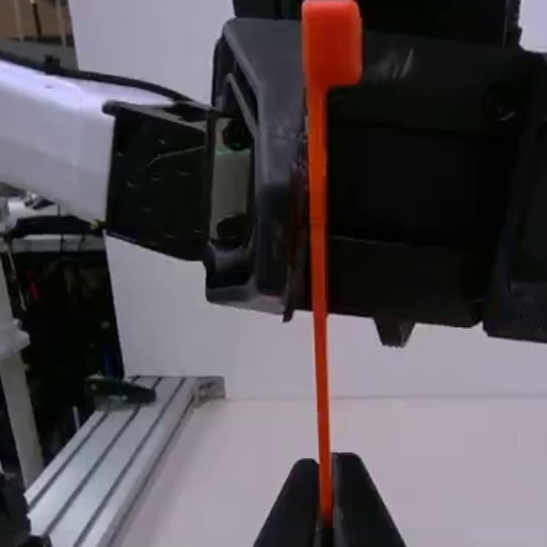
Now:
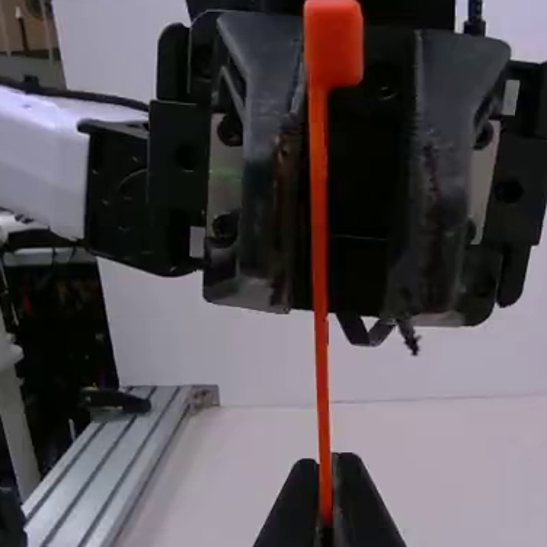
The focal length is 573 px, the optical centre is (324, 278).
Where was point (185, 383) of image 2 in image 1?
[190, 374]
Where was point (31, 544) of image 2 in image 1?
[34, 532]
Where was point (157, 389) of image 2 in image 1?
[163, 379]
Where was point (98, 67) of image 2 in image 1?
[111, 54]
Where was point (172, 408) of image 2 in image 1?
[176, 399]
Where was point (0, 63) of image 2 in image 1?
[15, 46]
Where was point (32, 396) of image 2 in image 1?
[37, 382]
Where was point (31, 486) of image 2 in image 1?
[34, 473]
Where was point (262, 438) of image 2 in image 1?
[267, 432]
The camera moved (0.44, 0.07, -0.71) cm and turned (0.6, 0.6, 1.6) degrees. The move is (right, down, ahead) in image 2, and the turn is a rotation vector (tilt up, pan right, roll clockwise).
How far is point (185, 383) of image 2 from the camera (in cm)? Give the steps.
Match in image 1: (190, 374)
Lens distortion: small
Corrected for the turn = (190, 374) rotated by (-0.6, -0.6, -1.6) degrees = (186, 384)
Disparity in x = 186 - 185 = 1 px, too small to triangulate
Depth by eye ≈ 88.9 cm
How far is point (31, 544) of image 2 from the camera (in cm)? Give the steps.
Match in image 1: (34, 532)
Lens distortion: small
Corrected for the turn = (34, 532) rotated by (-0.6, -0.6, -1.6) degrees = (32, 549)
Disparity in y = 549 - 544 = 5 px, too small to triangulate
Depth by eye ≈ 57.4 cm
